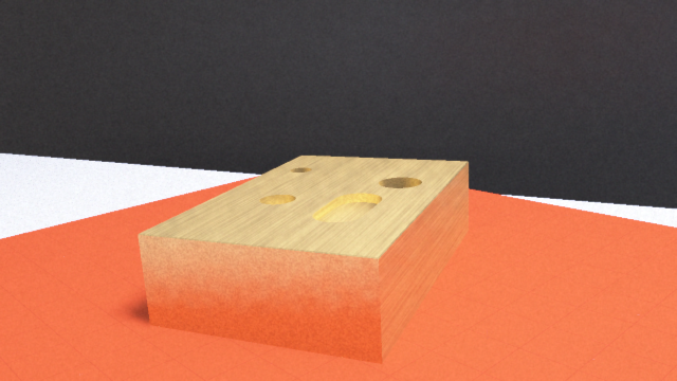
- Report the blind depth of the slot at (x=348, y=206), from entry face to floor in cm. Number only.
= 0.5
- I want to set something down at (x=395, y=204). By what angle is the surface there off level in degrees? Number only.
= 0
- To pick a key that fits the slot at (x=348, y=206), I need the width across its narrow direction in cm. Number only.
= 2.6
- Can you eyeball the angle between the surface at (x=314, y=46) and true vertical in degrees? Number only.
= 0
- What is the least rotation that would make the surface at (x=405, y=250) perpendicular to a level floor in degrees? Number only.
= 0
